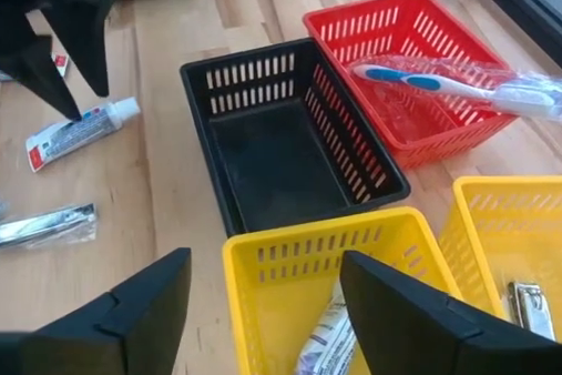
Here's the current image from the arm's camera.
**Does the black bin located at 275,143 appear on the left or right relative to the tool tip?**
Right.

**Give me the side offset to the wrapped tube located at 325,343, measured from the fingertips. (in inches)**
Right: 1.4 in.

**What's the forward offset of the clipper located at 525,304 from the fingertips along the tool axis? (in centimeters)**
Approximately 8.5 cm.

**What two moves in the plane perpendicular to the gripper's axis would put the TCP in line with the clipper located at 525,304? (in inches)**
Right: 6.4 in; down: 3.1 in.

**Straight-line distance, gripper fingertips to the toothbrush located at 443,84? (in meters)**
Approximately 0.234 m.

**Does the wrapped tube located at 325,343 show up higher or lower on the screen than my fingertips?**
Lower.

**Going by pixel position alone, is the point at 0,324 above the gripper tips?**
No.

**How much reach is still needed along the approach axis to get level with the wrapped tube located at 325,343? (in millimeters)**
Approximately 62 mm.

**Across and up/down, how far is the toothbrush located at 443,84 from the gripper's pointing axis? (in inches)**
Right: 5.5 in; up: 1.7 in.

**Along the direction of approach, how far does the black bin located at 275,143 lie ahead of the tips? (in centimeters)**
Approximately 19.9 cm.

